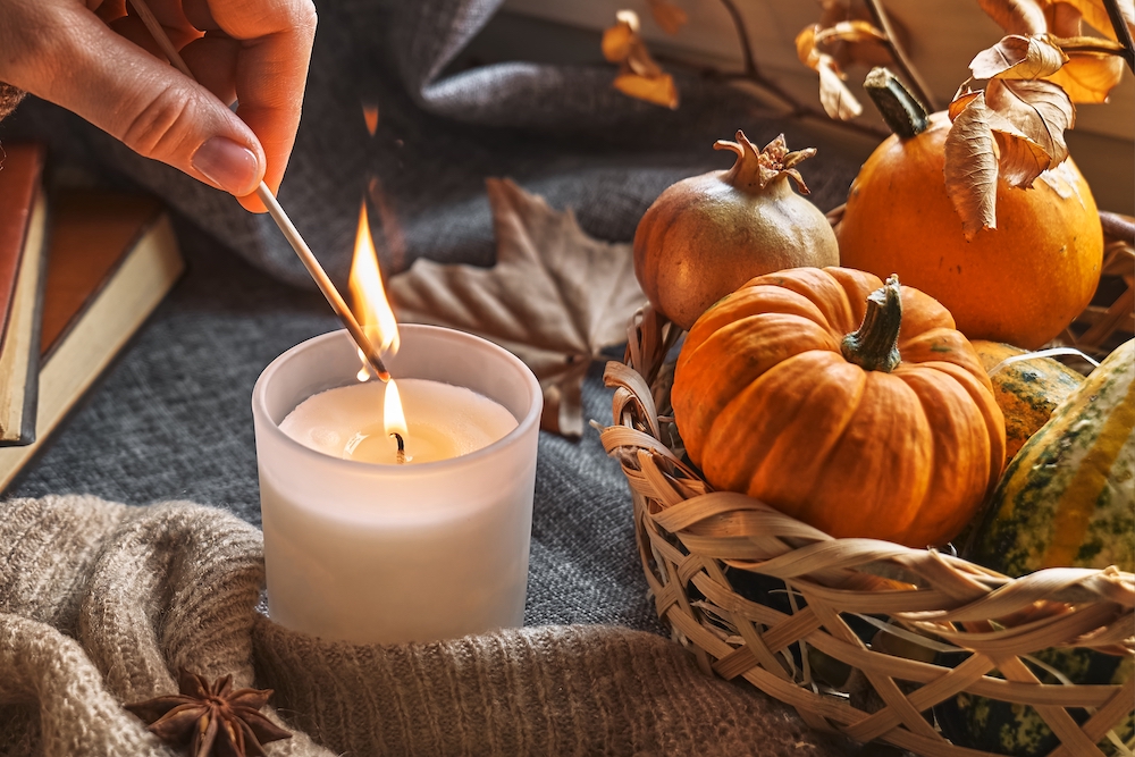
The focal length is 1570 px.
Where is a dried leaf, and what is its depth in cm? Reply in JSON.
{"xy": [532, 297], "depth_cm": 64.2}
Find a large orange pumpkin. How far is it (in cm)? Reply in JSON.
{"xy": [840, 406], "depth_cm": 41.3}
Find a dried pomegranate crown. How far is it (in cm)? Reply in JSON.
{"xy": [763, 163], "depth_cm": 50.3}
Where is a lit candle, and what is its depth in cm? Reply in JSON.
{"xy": [388, 502], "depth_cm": 42.1}
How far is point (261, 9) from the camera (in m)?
0.476
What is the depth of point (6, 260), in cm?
53.6
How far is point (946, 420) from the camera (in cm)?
41.8
